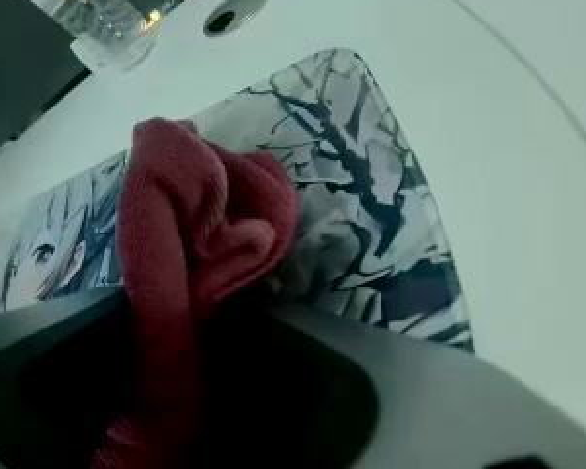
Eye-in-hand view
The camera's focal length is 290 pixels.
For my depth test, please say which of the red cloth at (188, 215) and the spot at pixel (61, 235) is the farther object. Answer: The spot at pixel (61, 235).
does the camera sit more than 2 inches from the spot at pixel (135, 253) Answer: Yep.
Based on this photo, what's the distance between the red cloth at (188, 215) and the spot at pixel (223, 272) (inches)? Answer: About 0.9 inches.
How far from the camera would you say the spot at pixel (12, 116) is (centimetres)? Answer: About 33.1 centimetres.
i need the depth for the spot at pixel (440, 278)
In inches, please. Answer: About 3.9 inches.
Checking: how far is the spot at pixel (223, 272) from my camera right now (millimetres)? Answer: About 102 millimetres.
